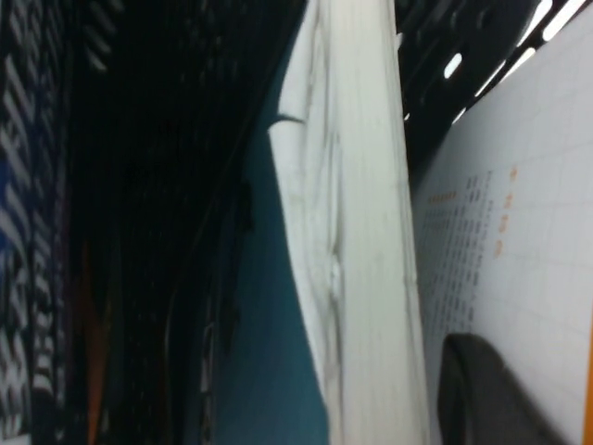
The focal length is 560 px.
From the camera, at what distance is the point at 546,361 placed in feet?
0.298

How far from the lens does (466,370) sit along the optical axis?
0.093 metres

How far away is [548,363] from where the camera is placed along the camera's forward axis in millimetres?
90

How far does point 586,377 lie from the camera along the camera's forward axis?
8.1cm

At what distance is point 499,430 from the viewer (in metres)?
0.075

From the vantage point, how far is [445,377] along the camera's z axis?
0.355 feet

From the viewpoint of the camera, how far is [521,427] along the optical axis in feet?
0.248

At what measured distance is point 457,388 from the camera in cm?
9.7
